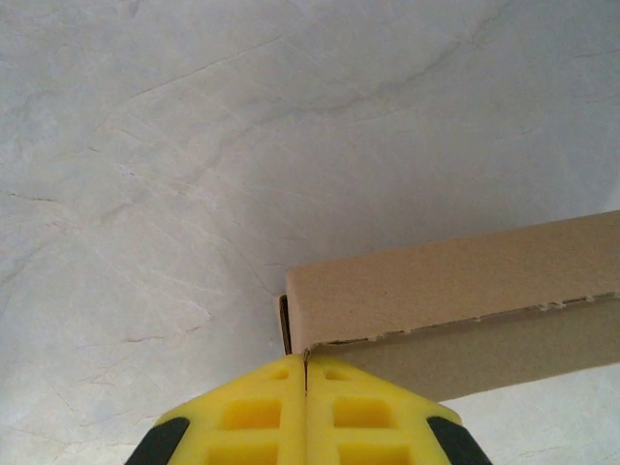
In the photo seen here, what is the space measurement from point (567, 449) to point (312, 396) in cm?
32.5

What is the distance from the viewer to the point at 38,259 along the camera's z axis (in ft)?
0.768

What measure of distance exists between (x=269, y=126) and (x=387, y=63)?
8.8cm

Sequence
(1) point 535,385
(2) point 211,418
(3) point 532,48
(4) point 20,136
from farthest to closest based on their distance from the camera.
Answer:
(1) point 535,385 → (3) point 532,48 → (4) point 20,136 → (2) point 211,418

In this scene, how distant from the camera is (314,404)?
67mm

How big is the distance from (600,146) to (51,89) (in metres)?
0.368

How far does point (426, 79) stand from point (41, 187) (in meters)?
0.255

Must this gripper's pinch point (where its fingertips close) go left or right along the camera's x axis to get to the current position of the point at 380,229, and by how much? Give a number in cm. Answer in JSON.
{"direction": "right", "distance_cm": 5.0}

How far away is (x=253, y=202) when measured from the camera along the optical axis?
246 mm

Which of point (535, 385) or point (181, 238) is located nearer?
point (181, 238)

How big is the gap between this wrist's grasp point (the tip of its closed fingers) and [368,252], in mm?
175

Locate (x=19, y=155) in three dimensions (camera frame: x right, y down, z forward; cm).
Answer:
(-17.3, -4.7, 22.8)

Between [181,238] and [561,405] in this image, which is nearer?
[181,238]

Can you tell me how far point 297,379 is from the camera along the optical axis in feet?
0.251

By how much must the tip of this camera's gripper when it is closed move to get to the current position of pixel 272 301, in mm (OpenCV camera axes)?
(-22, 10, 160)

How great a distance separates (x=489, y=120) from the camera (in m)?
0.259

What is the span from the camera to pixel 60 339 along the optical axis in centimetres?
24.0

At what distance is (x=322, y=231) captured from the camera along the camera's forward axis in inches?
9.96

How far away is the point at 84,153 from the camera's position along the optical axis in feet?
0.761

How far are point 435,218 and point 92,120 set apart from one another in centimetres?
22.9

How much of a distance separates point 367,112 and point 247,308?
0.496 feet

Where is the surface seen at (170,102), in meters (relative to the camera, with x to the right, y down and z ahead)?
(-0.084, -0.082, 0.235)

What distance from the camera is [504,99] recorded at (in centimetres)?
25.9

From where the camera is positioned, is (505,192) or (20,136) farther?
(505,192)

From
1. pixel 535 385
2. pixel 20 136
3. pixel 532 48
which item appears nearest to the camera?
pixel 20 136

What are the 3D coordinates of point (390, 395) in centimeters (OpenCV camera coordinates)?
(1.6, 3.0, 7.0)

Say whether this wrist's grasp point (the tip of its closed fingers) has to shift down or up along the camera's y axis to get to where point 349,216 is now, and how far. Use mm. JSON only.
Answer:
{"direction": "up", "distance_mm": 47}
